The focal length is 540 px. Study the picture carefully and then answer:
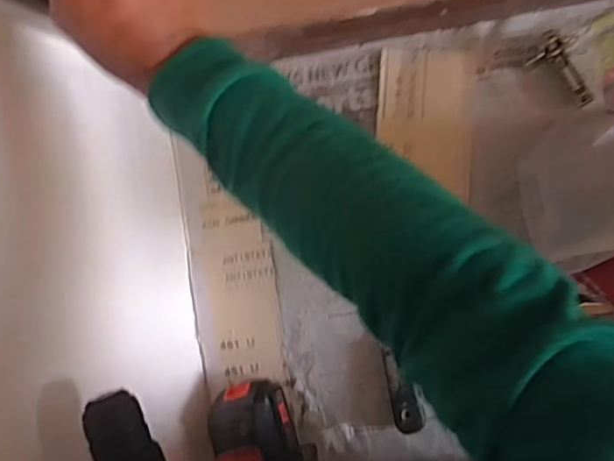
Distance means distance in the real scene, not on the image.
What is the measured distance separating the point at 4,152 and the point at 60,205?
0.206ft

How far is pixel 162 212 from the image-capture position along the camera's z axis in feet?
2.111

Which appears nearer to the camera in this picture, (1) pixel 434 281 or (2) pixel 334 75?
(1) pixel 434 281

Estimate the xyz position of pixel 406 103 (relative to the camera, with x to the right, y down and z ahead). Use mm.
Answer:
(112, -139, 575)

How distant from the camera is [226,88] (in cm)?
33.5

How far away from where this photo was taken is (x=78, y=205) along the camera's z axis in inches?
21.28

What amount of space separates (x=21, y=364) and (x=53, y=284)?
6.8cm

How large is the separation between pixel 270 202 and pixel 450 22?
1.134 feet

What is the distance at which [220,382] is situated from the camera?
65.7 cm

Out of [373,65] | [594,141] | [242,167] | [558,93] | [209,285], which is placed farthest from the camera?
[209,285]

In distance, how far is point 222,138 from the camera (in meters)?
0.343

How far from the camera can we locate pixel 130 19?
35.9cm

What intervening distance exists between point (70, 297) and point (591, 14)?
56.2 cm

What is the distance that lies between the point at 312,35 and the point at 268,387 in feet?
1.255

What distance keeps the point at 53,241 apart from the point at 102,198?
0.067 m

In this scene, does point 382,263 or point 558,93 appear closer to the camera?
point 382,263

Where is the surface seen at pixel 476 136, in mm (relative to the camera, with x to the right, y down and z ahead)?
(182, -101, 546)

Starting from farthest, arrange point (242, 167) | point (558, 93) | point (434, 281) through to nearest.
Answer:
1. point (558, 93)
2. point (242, 167)
3. point (434, 281)

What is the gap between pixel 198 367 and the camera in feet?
2.155

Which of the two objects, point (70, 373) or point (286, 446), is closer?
point (70, 373)

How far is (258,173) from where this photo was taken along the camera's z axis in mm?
330

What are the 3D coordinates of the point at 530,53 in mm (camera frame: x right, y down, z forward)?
(233, -185, 518)

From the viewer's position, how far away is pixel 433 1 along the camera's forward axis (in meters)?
0.521
